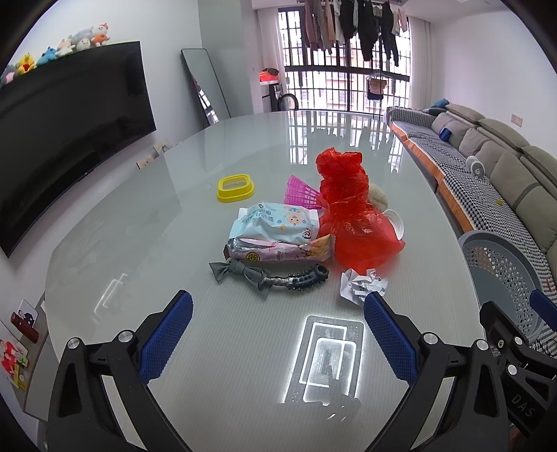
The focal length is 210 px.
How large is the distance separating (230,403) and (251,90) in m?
2.589

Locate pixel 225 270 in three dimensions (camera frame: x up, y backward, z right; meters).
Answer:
(-0.046, -0.246, -0.064)

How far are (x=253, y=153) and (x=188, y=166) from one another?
184 mm

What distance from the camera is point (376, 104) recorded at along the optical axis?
307.9cm

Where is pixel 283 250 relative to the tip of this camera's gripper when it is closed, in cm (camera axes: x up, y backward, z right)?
(1.5, -10.1, 0.5)

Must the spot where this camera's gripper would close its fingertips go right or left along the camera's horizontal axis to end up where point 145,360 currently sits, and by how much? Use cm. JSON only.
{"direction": "left", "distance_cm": 4.9}

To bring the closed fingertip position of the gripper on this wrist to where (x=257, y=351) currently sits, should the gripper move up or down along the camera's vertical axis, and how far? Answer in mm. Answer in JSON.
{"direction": "down", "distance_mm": 78}

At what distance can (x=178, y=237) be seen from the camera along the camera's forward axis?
313 mm

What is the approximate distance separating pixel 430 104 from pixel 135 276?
4.226m

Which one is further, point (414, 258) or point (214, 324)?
point (414, 258)

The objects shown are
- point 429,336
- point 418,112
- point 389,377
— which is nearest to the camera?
point 429,336

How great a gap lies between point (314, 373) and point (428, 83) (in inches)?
166.30

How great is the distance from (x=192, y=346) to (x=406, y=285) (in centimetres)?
24.7

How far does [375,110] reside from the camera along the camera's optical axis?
3.109 metres

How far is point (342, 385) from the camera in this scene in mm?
147

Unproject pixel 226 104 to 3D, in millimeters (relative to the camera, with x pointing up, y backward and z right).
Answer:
(1465, -2086, -609)

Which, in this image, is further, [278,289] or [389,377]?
[278,289]

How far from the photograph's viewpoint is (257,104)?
222.8cm

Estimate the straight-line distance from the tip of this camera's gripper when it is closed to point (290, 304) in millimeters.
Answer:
97

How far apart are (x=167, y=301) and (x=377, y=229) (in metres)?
0.253

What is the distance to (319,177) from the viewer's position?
0.420 meters

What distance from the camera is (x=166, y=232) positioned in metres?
0.325

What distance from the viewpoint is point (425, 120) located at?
6.639 ft

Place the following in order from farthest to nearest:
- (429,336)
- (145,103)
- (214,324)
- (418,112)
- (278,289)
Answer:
(418,112) → (145,103) → (278,289) → (214,324) → (429,336)

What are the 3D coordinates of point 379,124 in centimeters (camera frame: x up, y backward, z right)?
(49.0, -80.2, 45.5)

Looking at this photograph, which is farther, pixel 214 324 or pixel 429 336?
pixel 214 324

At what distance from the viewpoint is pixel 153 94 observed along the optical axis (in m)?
1.257
